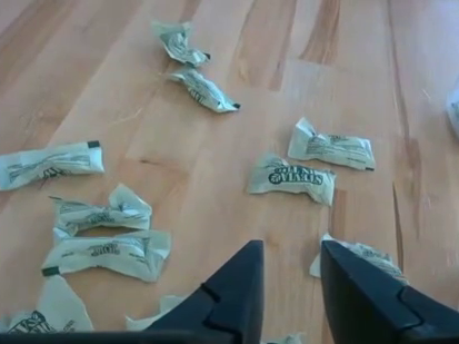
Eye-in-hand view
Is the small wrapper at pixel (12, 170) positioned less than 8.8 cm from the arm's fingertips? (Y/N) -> N
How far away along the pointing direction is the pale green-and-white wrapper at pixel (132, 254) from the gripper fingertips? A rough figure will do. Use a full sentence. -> Only counting the approach direction, the pale green-and-white wrapper at pixel (132, 254) is forward of the fingertip plane by 6 cm.
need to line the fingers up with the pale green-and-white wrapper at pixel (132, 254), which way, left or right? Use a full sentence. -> The side of the gripper that the pale green-and-white wrapper at pixel (132, 254) is on is the left.
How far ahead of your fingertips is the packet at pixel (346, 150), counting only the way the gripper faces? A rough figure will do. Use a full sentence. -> The gripper's remaining advance to be level with the packet at pixel (346, 150) is 14 cm.
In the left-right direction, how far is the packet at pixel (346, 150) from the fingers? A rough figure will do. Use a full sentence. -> Lining my fingers up with the packet at pixel (346, 150) takes a sideways move of 4 cm right.
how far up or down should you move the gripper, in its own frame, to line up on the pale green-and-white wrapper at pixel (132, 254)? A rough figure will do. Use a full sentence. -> The gripper's vertical error to the pale green-and-white wrapper at pixel (132, 254), expressed in its own frame, is 3 cm down.
